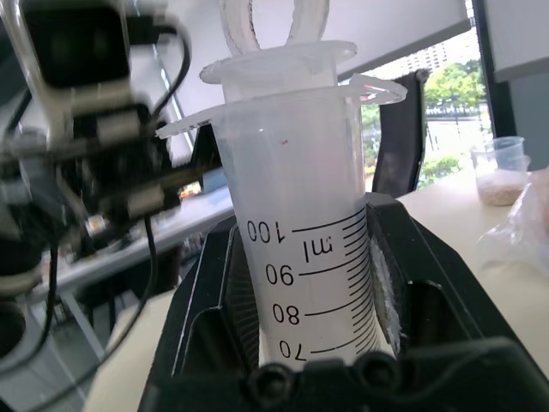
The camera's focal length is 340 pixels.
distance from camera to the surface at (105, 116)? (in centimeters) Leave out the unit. 15.7
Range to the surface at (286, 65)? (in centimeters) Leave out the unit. 7.0
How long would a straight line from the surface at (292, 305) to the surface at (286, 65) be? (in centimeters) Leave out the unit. 5.3
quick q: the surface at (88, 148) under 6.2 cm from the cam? no
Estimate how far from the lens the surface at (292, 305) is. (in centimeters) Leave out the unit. 7.9
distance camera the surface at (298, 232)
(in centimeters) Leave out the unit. 7.3
